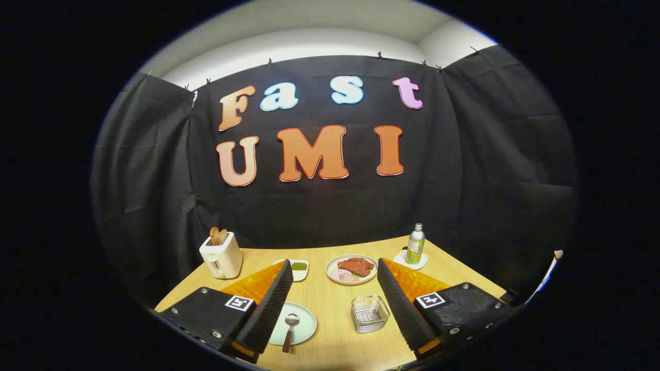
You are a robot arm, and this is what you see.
<question>I'm trying to figure out if the white toaster at column 221, row 254 or the surface at column 442, row 99 is closer to the camera. Which?
a: the white toaster at column 221, row 254
b: the surface at column 442, row 99</question>
<answer>a</answer>
<question>Need depth of the bottle at column 415, row 244 from the camera.
a: 21 in
b: 10 in
c: 44 in</question>
<answer>a</answer>
<question>Is the surface at column 398, row 124 more in the foreground than the surface at column 410, row 238?
a: No
b: Yes</question>
<answer>a</answer>
<question>From where this photo was taken, how far away is the surface at column 260, row 153?
a: 110 in
b: 61 in
c: 18 in
d: 34 in</question>
<answer>d</answer>
<question>Depth reading at the surface at column 354, row 241?
a: 18 in
b: 36 in</question>
<answer>b</answer>
<question>Please report the distance between the lens and the surface at column 313, row 201.
a: 20 in
b: 61 in
c: 108 in
d: 35 in</question>
<answer>d</answer>
<question>Give the depth of the surface at column 285, row 176 relative to the camera.
a: 49 in
b: 34 in</question>
<answer>b</answer>
